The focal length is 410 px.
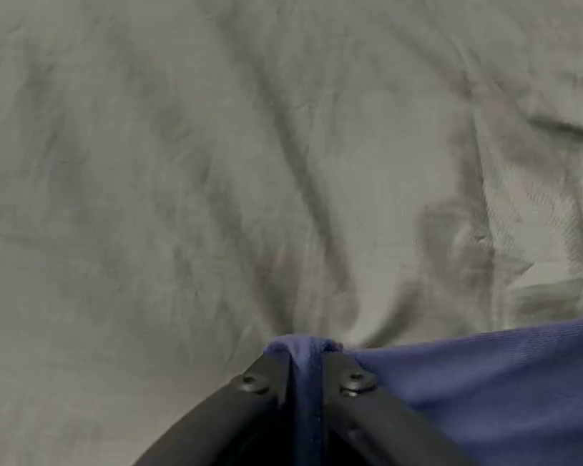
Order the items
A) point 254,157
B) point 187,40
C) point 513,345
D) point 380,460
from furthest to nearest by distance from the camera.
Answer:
point 187,40 → point 254,157 → point 513,345 → point 380,460

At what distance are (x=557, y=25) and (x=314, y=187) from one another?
0.515 feet

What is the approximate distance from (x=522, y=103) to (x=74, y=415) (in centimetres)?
17.7

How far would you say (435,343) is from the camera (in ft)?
0.324

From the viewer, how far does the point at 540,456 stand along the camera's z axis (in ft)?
0.304

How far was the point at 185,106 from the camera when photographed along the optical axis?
5.06 inches

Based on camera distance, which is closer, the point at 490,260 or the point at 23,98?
the point at 490,260

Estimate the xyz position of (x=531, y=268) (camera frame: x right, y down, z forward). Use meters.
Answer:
(0.070, 0.012, 0.106)

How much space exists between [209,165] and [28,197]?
6.2 centimetres

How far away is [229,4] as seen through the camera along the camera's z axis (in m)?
0.151

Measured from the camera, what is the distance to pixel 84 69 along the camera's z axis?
0.451 ft

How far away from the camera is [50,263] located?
107 mm

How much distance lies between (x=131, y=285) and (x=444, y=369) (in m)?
0.086

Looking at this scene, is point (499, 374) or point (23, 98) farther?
point (23, 98)

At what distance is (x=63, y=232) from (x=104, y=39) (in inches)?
3.43

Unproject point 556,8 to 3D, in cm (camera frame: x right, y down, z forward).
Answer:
(14.1, -11.5, 16.0)

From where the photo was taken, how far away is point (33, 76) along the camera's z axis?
0.452 ft

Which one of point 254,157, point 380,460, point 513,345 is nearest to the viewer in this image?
point 380,460

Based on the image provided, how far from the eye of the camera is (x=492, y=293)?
0.338ft

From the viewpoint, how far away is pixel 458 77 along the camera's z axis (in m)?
0.135

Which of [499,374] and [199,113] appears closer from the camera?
[499,374]

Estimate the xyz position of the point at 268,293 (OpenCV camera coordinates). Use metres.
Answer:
(-0.006, 0.016, 0.104)

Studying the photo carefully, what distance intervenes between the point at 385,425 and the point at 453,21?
0.158 meters
